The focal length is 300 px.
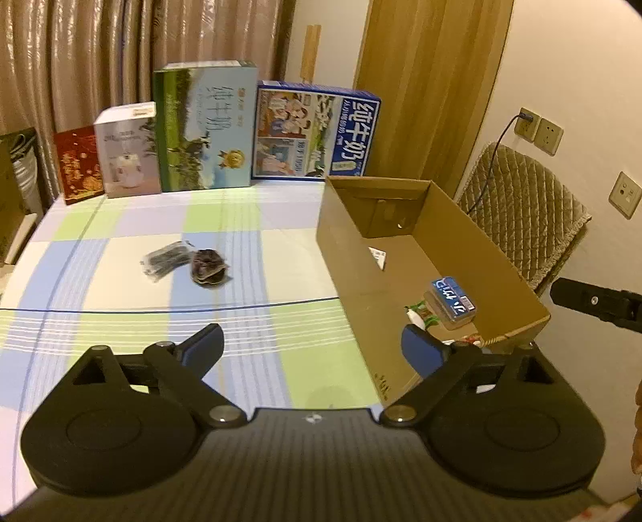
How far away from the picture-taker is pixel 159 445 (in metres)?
0.045

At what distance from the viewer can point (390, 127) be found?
2.550 feet

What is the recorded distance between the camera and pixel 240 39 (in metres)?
1.142

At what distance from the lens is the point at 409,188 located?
1.685 ft

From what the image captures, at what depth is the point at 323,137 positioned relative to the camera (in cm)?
65.0

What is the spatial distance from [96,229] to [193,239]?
216 millimetres

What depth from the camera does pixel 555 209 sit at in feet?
1.935

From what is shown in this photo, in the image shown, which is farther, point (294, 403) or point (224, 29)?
point (224, 29)

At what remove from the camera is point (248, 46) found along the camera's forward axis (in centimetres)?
117.5

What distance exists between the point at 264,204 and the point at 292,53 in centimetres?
94.2

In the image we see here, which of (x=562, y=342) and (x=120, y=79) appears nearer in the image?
(x=562, y=342)

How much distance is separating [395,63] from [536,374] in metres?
0.803

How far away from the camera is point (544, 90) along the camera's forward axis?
0.577 meters

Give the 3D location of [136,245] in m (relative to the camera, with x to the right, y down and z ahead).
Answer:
(-0.313, -0.018, 0.466)

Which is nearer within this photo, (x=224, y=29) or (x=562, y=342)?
(x=562, y=342)

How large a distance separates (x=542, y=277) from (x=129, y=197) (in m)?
1.035

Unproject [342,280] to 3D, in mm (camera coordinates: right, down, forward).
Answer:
(41, 37, 430)
